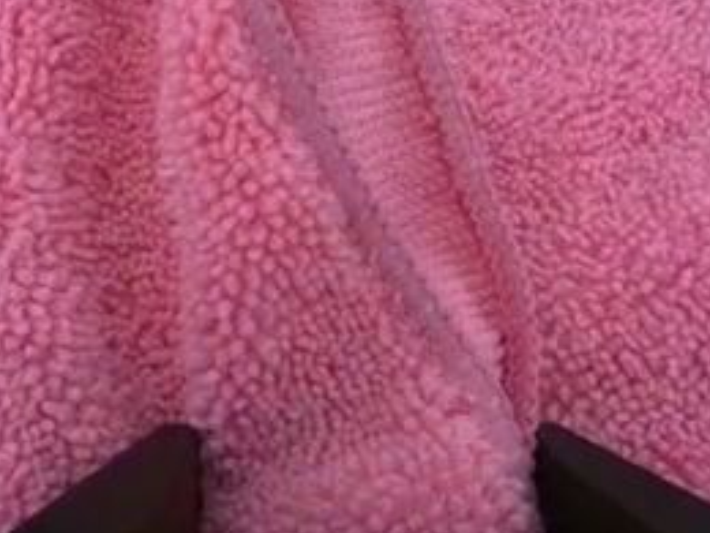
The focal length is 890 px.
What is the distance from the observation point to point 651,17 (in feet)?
0.45

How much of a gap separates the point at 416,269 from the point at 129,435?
0.126ft

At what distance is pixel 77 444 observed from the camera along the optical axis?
0.10m

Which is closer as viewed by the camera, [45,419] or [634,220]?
[45,419]

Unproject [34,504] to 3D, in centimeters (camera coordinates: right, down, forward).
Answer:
(-3.5, 2.6, 9.3)

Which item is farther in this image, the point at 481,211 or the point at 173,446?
the point at 481,211

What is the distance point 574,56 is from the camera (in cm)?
13.3

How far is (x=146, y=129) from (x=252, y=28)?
0.02 m

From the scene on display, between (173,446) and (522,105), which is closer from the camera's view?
(173,446)

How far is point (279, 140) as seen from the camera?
103 mm

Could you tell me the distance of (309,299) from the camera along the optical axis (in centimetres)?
10.0

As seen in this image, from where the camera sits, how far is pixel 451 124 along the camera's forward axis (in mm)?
122

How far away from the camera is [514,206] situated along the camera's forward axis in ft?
0.40

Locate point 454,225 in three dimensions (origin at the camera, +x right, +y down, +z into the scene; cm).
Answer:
(1.3, -0.5, 11.7)

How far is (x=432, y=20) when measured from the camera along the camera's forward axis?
0.438ft

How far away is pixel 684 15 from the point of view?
0.448ft

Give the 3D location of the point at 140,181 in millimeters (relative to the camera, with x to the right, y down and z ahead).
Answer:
(-27, -11, 112)

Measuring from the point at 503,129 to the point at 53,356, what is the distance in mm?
68

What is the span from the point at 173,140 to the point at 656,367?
2.58 inches

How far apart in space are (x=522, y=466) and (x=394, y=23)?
2.51 inches

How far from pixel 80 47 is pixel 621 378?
0.08m
